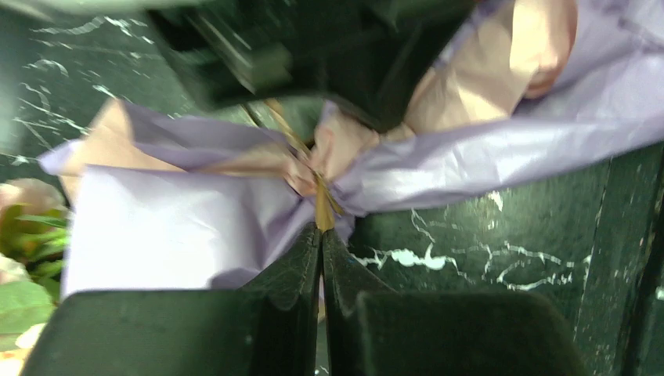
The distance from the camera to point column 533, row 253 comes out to 0.177 m.
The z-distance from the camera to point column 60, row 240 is 0.220 m.
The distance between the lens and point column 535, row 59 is 0.127 m.
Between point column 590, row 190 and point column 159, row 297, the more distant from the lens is point column 590, row 190.
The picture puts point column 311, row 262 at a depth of 0.098 m.
